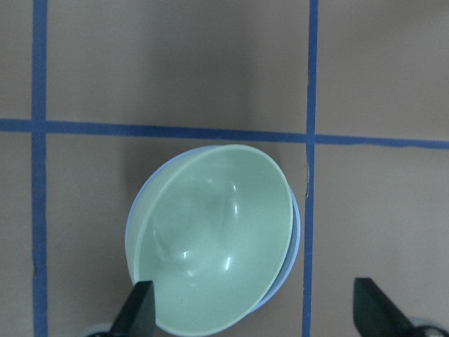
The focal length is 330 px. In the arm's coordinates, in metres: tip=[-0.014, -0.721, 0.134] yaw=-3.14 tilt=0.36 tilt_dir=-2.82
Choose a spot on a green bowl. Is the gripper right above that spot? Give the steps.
Green bowl: at (209, 224)
Where the gripper would land: (191, 236)
Offset right in the image ≈ 0.017 m
Offset up in the image ≈ 0.010 m
Image right, in the arm's axes = (cos(yaw), sin(yaw)) = (cos(-3.14), sin(-3.14)) = (-1.000, -0.002)
Image up, in the arm's axes = (-sin(yaw), cos(yaw)) = (0.002, -1.000)
Move = offset right × image right + offset up × image up = 0.017 × (-1.000, -0.002) + 0.010 × (0.002, -1.000) = (-0.017, -0.010) m
Goal = tip + move = (-0.014, -0.721) + (-0.017, -0.010) = (-0.031, -0.731) m
Length of the move = √((-0.017)² + (-0.010)²) = 0.01972 m
Lined up (within 0.02 m)? 0.01972 < 0.02, so yes
